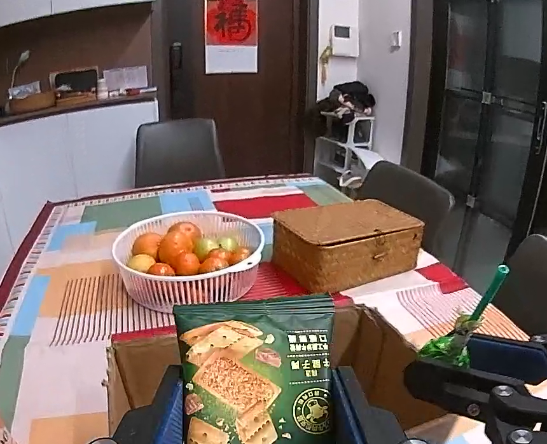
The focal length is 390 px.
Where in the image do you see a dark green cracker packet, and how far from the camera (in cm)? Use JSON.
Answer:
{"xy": [257, 430], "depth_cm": 9.4}

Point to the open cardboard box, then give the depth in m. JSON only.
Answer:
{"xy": [381, 335], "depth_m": 0.326}

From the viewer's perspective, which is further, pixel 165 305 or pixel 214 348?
pixel 165 305

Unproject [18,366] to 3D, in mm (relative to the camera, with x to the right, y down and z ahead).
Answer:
(-353, 189, 429)

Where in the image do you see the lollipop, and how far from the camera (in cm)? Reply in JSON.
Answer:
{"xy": [448, 347], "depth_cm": 14.2}

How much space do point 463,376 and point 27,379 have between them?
51.2 cm

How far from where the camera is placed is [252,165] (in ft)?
8.604

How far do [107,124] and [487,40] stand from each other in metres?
1.834

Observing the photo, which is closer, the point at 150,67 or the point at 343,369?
the point at 343,369

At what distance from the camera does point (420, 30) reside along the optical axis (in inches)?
68.63

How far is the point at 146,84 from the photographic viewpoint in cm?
198.8

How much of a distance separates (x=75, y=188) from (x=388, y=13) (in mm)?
1954

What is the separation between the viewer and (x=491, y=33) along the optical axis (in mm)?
1408

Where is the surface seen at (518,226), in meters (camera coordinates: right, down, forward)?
(1.038, -0.016, 1.429)

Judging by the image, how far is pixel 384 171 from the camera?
1.058m

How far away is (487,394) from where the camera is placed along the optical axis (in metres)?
0.114

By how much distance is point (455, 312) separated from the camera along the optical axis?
0.586m

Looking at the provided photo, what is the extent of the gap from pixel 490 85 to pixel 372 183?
95.5 centimetres

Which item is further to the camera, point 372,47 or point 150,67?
point 372,47

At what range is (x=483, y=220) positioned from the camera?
167.3 cm
